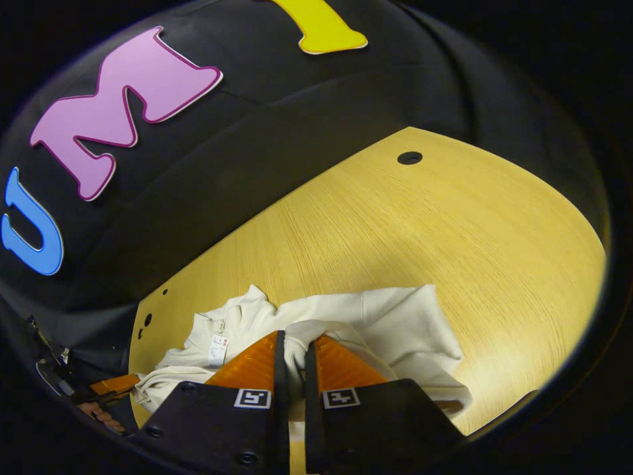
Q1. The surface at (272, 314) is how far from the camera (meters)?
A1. 0.277 m

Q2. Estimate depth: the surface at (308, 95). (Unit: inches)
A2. 11.9 in

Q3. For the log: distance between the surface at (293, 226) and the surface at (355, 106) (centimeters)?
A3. 32.6 cm

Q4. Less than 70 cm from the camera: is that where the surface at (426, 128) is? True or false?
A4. true

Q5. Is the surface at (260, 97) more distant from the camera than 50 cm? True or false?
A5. false

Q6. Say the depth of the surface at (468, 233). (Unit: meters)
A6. 0.235 m

